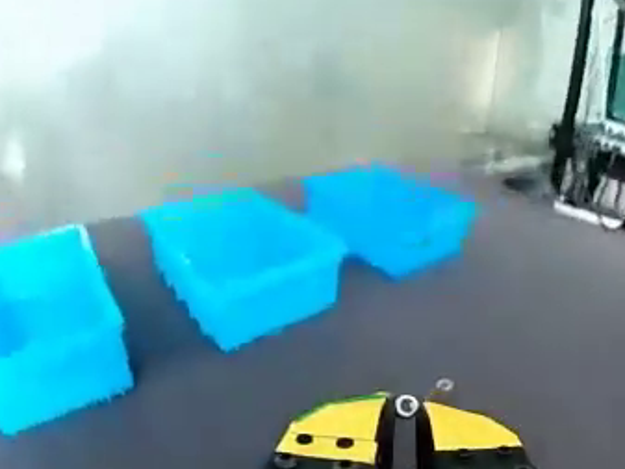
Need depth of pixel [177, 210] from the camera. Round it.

around 36cm

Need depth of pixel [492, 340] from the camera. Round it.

around 27cm

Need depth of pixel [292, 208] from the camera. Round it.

around 52cm

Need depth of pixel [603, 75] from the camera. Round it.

around 105cm

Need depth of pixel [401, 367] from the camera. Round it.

around 25cm

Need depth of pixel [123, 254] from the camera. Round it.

around 38cm

